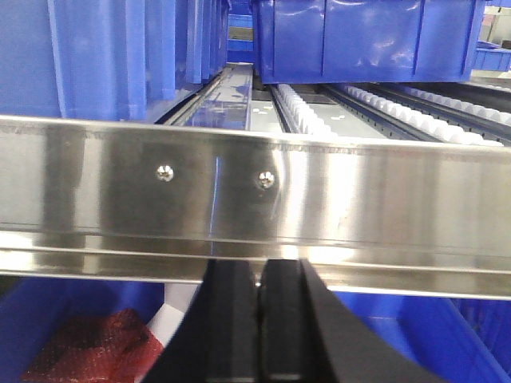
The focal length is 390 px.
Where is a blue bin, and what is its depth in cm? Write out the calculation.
Position in the image: (367, 36)
Edge pixels: (255, 41), (477, 41)
Size in the image = 477 - 255 = 222 px
Real size: about 44.2 cm
Distance = focal length * real size / size in the image = 390 * 44.2 / 222 = 77.6 cm
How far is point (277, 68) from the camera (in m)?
0.820
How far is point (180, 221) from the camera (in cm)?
22.9
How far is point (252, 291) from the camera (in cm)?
9.3
